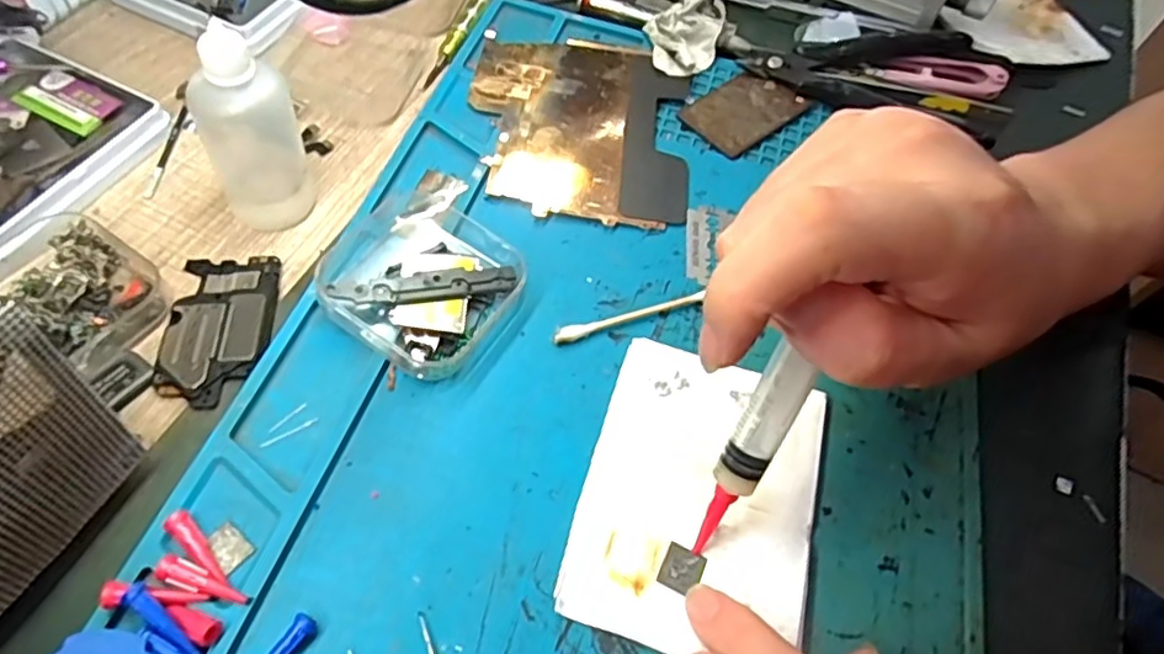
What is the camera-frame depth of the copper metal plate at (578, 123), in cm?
32.7
